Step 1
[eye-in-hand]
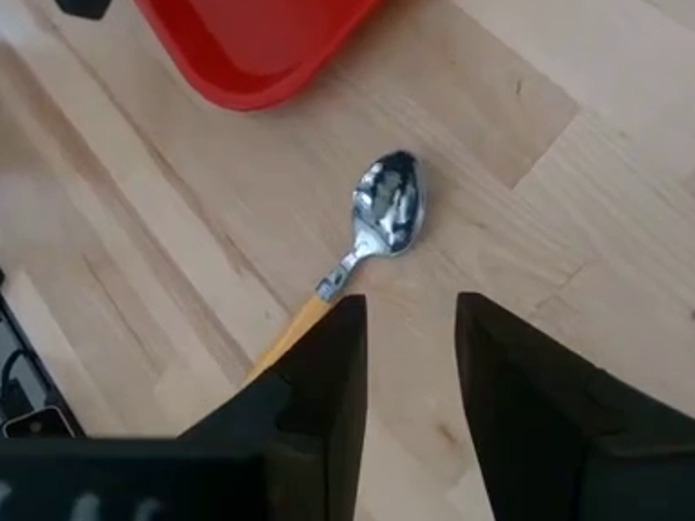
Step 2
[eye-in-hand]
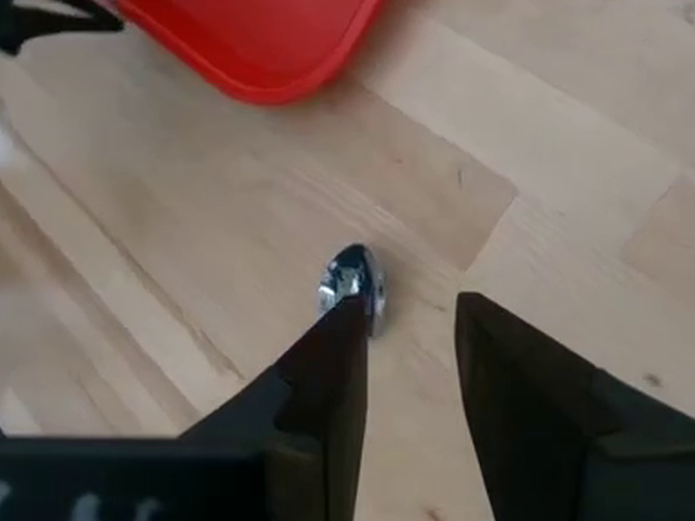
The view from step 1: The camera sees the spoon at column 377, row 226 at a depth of 29.5 centimeters.
